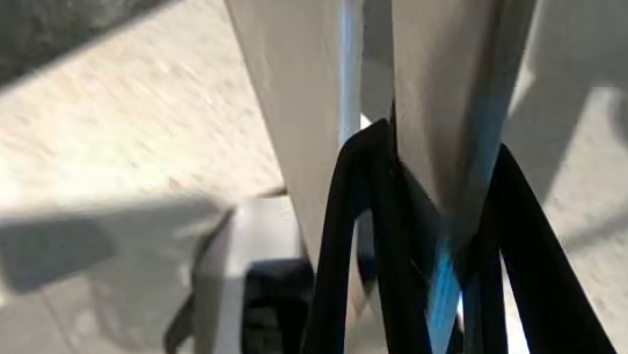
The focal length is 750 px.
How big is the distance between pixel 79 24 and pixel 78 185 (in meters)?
0.261

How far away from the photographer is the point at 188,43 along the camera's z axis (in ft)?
1.147

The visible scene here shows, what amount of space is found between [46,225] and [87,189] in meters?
0.031

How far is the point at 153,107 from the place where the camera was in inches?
14.18

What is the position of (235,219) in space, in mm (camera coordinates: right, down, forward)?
(-37, 21, 365)

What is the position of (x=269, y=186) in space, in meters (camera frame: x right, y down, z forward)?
(-0.021, 0.005, 0.357)

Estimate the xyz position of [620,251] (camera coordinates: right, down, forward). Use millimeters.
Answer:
(133, 32, 319)

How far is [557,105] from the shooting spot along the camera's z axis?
31.5 centimetres

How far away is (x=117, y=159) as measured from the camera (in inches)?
14.50

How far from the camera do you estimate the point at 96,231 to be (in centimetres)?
37.9

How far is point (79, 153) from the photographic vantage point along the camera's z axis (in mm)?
371

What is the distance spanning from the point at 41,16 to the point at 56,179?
0.883ft

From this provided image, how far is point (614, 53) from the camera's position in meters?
0.306

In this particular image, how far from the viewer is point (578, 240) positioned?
1.063 feet

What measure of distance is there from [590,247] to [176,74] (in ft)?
0.669

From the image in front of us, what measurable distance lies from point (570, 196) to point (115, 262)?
0.222 metres

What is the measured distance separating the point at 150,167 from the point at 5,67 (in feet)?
1.048

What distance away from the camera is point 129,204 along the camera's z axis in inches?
14.68
